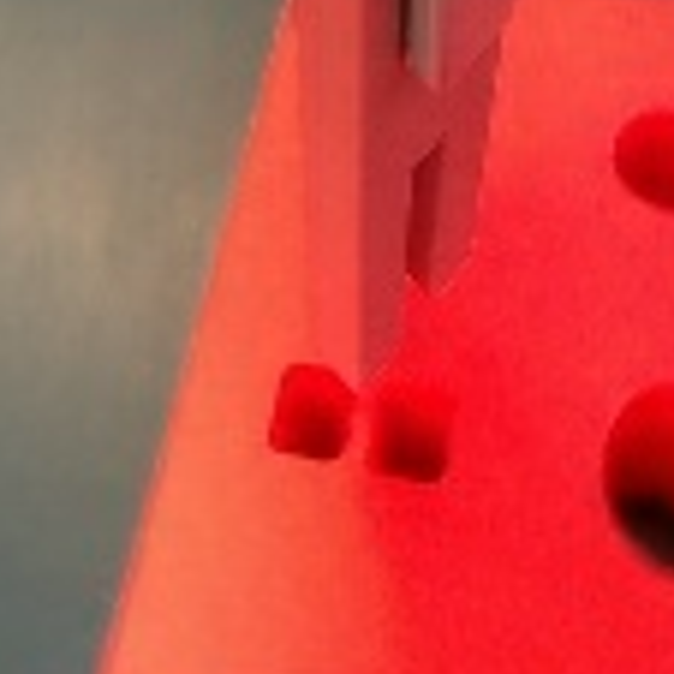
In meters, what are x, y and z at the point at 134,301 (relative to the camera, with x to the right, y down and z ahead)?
(-0.067, -0.009, 0.308)

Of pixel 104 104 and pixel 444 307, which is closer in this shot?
pixel 444 307

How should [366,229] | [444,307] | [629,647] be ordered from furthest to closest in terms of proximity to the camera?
1. [444,307]
2. [629,647]
3. [366,229]

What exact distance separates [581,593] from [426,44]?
11.2 centimetres

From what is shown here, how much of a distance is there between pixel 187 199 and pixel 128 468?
0.244ft

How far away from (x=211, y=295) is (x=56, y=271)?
91 millimetres

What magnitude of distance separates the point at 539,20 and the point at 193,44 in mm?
139

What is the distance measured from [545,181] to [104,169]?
0.161 meters

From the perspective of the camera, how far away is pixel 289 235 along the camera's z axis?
0.828 feet

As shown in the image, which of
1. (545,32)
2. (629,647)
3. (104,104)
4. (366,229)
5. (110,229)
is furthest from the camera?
(104,104)

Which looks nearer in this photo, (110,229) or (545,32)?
(545,32)

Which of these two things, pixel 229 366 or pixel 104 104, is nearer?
pixel 229 366

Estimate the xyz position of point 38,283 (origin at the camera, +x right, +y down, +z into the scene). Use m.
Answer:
(-0.100, -0.014, 0.315)

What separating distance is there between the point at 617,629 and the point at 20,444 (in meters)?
0.181

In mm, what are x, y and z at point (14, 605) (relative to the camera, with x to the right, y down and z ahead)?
(-91, 56, 274)

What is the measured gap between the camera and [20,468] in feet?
0.951

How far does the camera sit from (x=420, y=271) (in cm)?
20.2

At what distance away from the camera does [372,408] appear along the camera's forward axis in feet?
0.761

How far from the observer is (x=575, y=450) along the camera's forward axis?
22.1 cm

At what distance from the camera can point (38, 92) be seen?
34.7 cm

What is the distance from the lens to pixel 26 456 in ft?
0.955

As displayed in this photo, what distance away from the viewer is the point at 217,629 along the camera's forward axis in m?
0.216

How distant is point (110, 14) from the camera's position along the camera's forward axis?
14.11 inches
